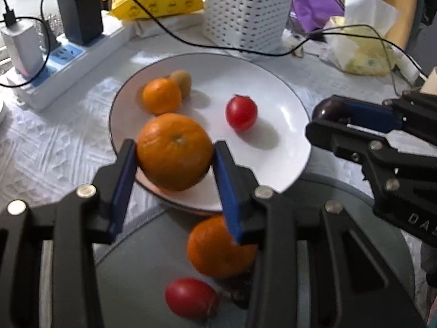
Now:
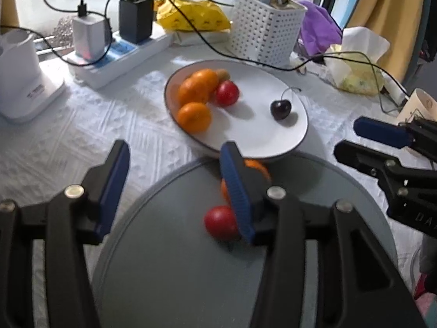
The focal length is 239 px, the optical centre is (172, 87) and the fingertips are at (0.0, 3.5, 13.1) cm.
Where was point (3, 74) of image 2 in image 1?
out of view
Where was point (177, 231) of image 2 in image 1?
[135, 303]
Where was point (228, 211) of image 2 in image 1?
[196, 282]
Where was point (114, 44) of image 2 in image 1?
[59, 51]
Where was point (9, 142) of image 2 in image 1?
out of view
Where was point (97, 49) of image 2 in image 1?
[33, 62]
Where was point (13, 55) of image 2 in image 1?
out of view
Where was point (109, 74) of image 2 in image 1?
[50, 91]
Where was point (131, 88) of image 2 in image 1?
[78, 105]
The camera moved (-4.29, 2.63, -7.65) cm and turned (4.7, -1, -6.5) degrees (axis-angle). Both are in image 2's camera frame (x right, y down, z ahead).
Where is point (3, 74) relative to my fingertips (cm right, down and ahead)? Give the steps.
In image 1: out of view, so can't triangulate
Estimated depth ≈ 23.2 cm
Right of the camera ≈ -20.2 cm
Down from the camera ≈ -1.5 cm
Offset = (right, down, depth) - fingertips = (-20.2, -1.5, 23.2) - (0.0, 3.5, 13.1) = (-20.2, -5.0, 10.1) cm
Would the fingertips close on that exact spot? no
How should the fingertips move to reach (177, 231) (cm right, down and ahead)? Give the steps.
In image 1: (135, 303)
Lens distortion: too large to triangulate
Estimated depth ≈ 17.2 cm
Right of the camera ≈ 0.4 cm
Down from the camera ≈ 11.9 cm
Offset = (right, down, depth) - fingertips = (0.4, 11.9, 17.2) - (0.0, 3.5, 13.1) = (0.4, 8.4, 4.1) cm
Would the fingertips close on that exact spot? no
